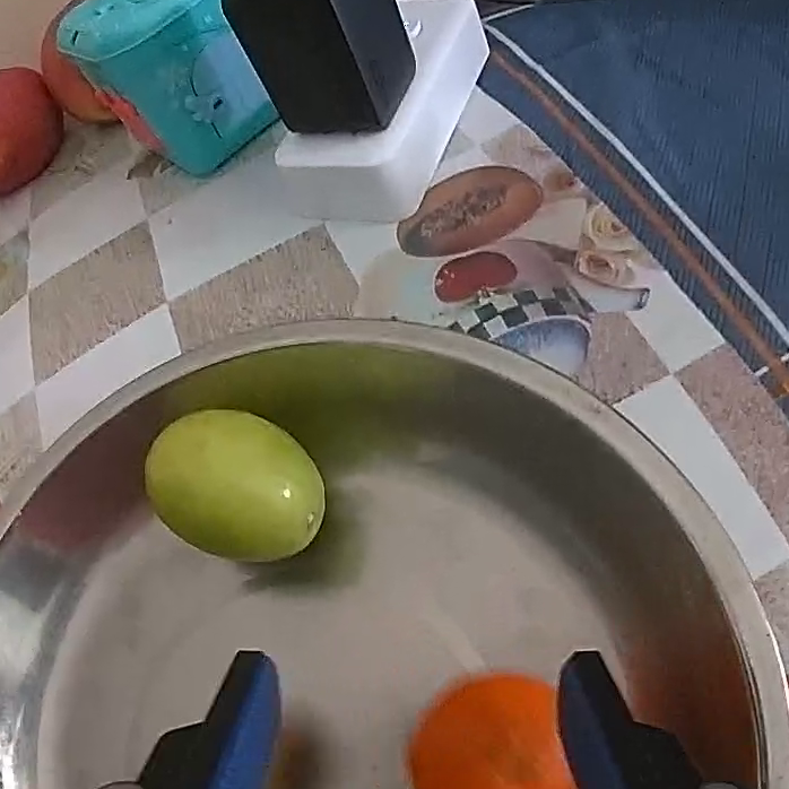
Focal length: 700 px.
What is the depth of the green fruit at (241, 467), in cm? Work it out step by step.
Actual size ≈ 3.7 cm
Endpoints: (212, 554), (258, 418)
Size in the image = sqrt((258 - 212)^2 + (554 - 418)^2) = 144 px
Distance = focal length * actual size / size in the image = 700 * 3.7 / 144 = 18.0 cm
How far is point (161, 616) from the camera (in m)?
0.197
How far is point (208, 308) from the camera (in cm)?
23.8
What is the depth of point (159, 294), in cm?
24.7
